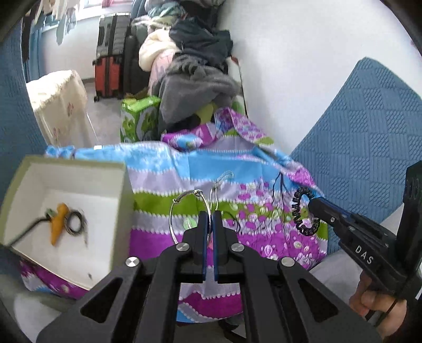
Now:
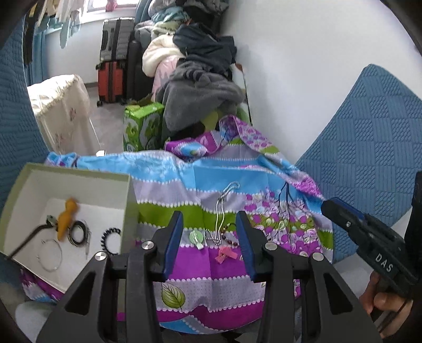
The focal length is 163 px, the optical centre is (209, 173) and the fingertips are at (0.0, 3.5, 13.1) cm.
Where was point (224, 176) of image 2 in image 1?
[218, 166]
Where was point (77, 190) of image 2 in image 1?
[74, 181]
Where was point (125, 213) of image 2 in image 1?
[119, 202]
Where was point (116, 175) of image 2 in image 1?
[112, 166]
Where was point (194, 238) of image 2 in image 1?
[187, 225]
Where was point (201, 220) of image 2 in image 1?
[195, 208]
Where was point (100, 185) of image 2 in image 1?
[96, 176]
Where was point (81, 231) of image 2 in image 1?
[78, 220]
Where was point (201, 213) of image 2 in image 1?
[195, 201]
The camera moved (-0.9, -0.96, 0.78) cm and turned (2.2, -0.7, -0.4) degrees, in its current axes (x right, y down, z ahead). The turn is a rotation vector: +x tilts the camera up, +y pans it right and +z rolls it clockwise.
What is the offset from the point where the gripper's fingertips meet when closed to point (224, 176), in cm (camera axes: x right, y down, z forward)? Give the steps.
In image 1: (218, 166)
Lens distortion: small
Without the rotation = (218, 166) rotated by (-2.2, 0.7, 0.4) degrees = (220, 172)
Disparity in x = 220 − 224 = -4 px, too small to triangulate
Depth by eye ≈ 39.6 cm
Right of the camera = (x − centre x) × depth ÷ focal length = (224 − 209) × 39.6 ÷ 163 = 3.6 cm
Down from the camera = (y − centre y) × depth ÷ focal length = (176 − 173) × 39.6 ÷ 163 = 0.7 cm
Offset = (right, down, depth) − fingertips = (3.6, 0.7, 39.6) − (0.0, 3.5, 13.1) = (3.6, -2.8, 26.5) cm
Between the fingers? no
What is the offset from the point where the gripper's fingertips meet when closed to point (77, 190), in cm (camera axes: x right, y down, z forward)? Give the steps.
In image 1: (74, 181)
Lens distortion: too large to triangulate
Depth by eye ≈ 21.7 cm
Right of the camera ≈ -23.5 cm
Down from the camera ≈ 3.0 cm
Offset = (right, down, depth) − fingertips = (-23.5, 3.0, 21.7) − (0.0, 3.5, 13.1) = (-23.5, -0.5, 8.6) cm
Between the fingers? no
